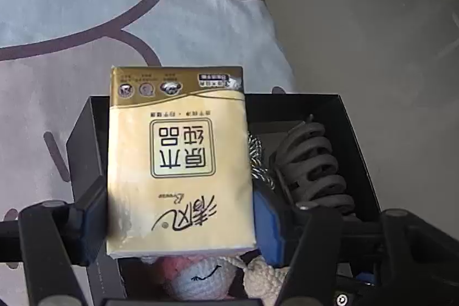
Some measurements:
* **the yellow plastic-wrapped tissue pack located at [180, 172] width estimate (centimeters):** 5
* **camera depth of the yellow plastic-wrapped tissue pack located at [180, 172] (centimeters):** 14
